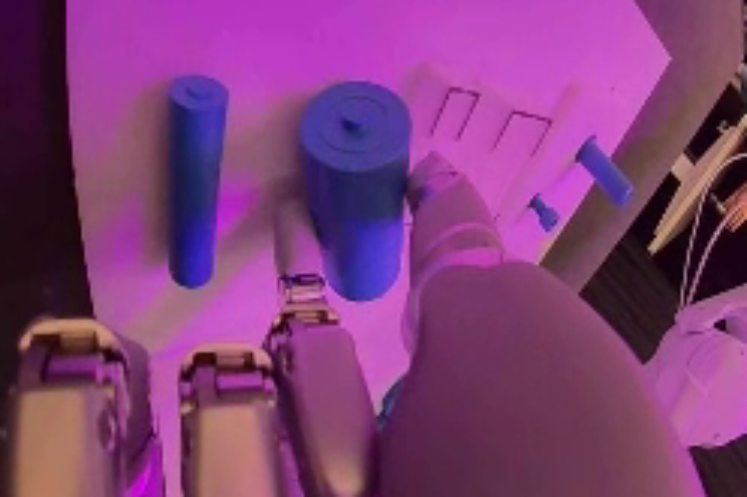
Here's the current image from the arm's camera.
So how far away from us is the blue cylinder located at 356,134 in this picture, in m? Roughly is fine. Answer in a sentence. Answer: In this image, the depth of the blue cylinder located at 356,134 is roughly 0.11m.
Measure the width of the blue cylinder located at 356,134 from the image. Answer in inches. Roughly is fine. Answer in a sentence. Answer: The real-world width of the blue cylinder located at 356,134 is close to 1in.
